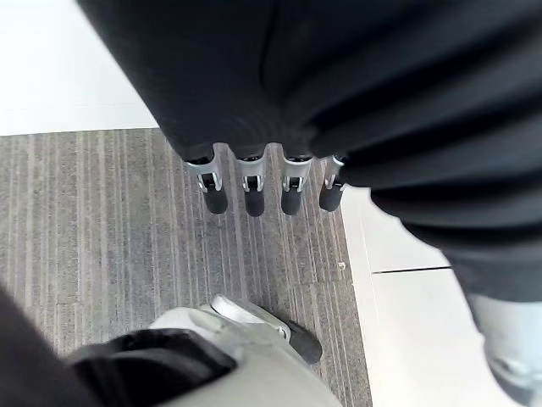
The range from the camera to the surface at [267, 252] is 0.646 m.
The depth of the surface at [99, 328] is 0.566 m.
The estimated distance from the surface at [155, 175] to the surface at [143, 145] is 0.089 m.
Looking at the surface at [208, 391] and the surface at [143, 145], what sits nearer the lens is the surface at [208, 391].
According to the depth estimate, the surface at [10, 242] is 0.583 m from the camera.
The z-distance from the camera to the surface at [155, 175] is 0.659 m.
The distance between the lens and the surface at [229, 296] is 0.618 m.
